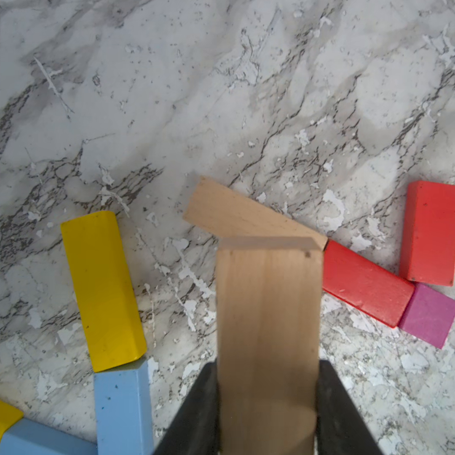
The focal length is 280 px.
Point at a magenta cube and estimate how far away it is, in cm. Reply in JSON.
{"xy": [429, 314], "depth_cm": 17.7}
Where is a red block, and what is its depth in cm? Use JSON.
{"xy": [432, 199], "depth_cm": 18.0}
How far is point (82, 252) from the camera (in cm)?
17.7
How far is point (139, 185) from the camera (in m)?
0.195
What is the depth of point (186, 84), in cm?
19.8
